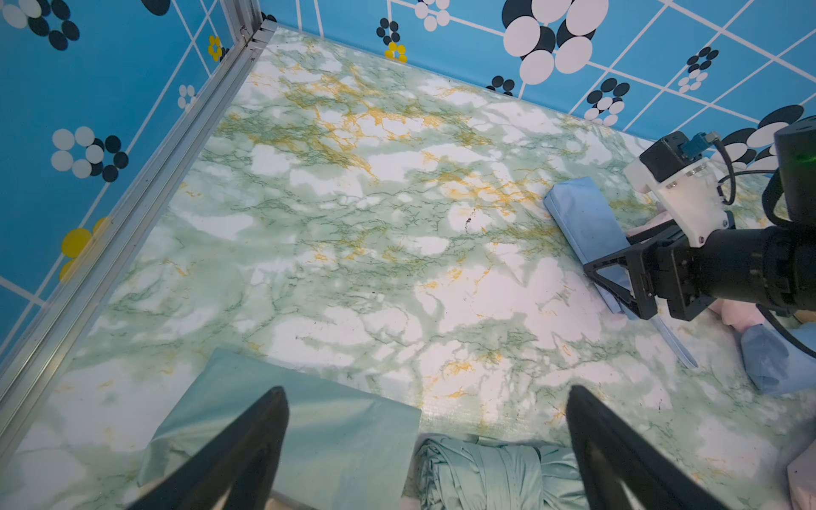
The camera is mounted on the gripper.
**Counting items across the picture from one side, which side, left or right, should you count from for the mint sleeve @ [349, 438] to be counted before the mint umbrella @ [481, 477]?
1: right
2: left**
2

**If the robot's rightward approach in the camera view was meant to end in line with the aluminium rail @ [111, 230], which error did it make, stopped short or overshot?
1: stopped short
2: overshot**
2

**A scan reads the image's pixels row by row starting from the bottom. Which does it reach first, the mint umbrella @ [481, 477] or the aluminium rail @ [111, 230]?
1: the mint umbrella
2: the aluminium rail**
1

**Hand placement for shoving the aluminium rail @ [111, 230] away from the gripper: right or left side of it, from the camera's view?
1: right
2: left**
1

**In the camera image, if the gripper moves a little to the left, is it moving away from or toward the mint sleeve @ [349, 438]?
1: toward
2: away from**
1

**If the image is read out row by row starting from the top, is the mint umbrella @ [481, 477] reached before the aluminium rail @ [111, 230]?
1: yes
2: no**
2

